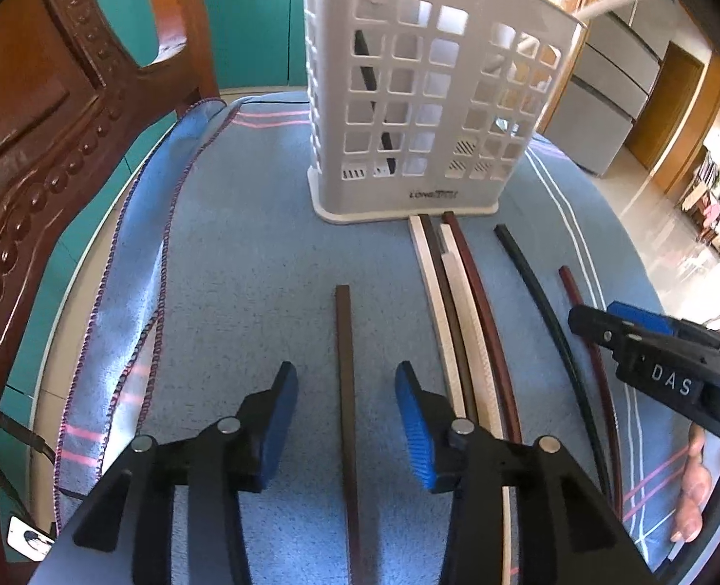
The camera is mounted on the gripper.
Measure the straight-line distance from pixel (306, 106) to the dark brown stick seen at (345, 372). Approx. 0.281 m.
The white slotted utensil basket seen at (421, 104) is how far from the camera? Approx. 0.141 m.
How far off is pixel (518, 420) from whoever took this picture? Approx. 0.143 m.
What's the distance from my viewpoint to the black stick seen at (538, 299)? Approx. 0.183 m.
